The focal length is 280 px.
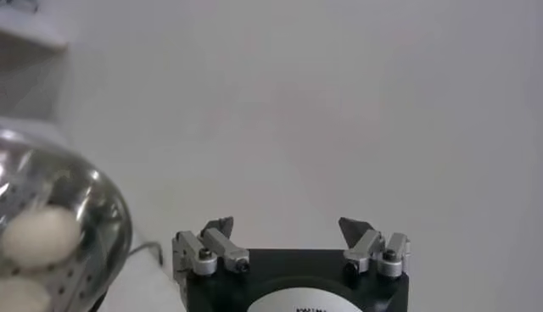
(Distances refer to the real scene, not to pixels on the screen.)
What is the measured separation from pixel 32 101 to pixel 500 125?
1.171 m

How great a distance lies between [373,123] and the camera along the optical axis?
0.419 meters

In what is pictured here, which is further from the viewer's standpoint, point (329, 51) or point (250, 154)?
point (250, 154)

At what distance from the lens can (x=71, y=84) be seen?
2.543ft

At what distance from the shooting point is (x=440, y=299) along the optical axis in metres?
0.394

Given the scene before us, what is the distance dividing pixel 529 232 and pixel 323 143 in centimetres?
28.7

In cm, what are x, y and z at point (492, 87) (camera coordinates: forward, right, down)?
(34.2, 27.1, -8.7)

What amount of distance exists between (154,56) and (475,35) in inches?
23.53

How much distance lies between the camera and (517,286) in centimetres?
35.4

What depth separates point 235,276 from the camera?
14.2 centimetres

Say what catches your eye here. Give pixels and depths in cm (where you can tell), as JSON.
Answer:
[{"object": "steamer", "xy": [102, 212], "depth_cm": 33.9}, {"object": "baozi", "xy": [38, 236]}]

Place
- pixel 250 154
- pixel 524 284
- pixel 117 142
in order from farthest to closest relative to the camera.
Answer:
1. pixel 117 142
2. pixel 250 154
3. pixel 524 284

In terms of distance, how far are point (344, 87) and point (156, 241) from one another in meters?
0.535

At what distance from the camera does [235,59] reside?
1.726ft

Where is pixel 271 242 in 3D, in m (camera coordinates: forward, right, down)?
(0.516, -0.007, 0.159)

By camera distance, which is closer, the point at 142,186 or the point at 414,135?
the point at 414,135

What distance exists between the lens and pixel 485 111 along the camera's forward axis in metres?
0.349

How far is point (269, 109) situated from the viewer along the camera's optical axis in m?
0.501
